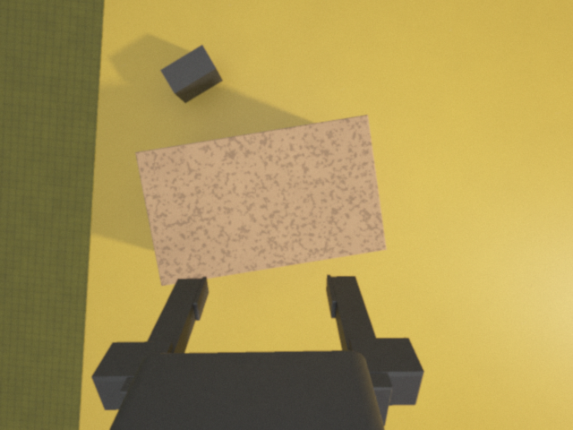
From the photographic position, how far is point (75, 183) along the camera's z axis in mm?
1071

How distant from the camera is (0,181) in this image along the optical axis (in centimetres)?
106.9

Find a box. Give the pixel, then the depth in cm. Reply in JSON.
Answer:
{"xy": [262, 200], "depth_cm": 24.2}

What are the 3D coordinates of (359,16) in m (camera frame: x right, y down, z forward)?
(0.073, -0.197, 0.316)

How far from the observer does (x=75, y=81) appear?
104.6 centimetres

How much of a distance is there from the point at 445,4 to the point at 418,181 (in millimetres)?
177

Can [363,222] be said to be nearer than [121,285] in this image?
Yes

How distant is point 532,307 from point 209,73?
1.336 feet

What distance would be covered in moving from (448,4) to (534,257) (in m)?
0.275

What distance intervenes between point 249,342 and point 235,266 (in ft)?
0.445

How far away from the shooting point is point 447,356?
0.344m

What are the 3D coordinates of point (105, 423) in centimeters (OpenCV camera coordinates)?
(-19.7, 22.6, 34.6)

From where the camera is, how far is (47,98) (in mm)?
1050

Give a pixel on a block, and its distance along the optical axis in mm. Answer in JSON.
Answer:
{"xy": [192, 74], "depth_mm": 288}

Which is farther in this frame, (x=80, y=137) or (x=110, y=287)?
(x=80, y=137)

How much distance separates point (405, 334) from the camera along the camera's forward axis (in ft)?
1.121

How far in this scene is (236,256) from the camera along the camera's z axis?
0.245 meters

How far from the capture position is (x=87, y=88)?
104.8 cm
